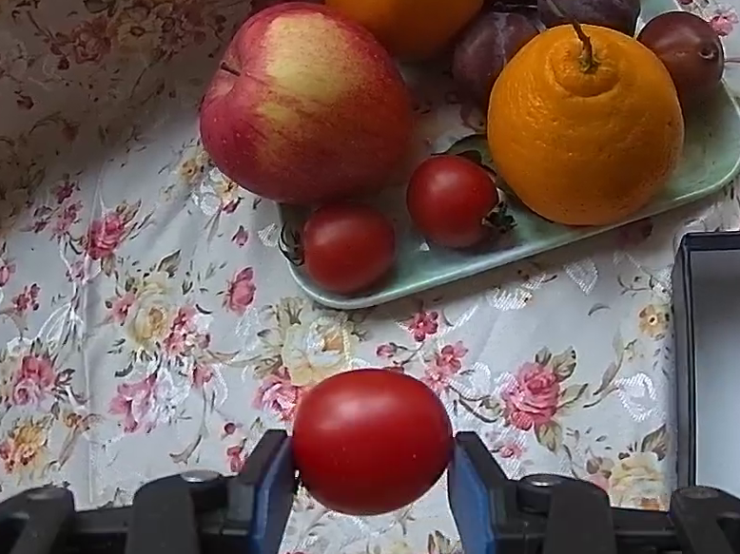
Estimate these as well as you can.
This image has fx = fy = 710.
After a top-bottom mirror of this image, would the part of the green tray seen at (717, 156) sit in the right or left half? right
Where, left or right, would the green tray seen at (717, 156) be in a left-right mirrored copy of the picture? left
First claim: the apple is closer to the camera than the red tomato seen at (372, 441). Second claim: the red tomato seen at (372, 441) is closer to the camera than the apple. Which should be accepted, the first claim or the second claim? the second claim
